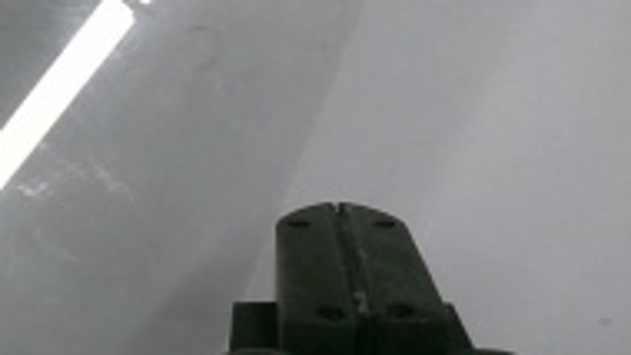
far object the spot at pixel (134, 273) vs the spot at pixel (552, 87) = spot at pixel (552, 87)
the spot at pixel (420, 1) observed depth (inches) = 6
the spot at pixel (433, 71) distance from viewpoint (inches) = 6
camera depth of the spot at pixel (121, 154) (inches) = 5
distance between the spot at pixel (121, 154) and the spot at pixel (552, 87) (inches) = 3
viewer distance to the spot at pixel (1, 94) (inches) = 5
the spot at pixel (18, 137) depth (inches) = 5
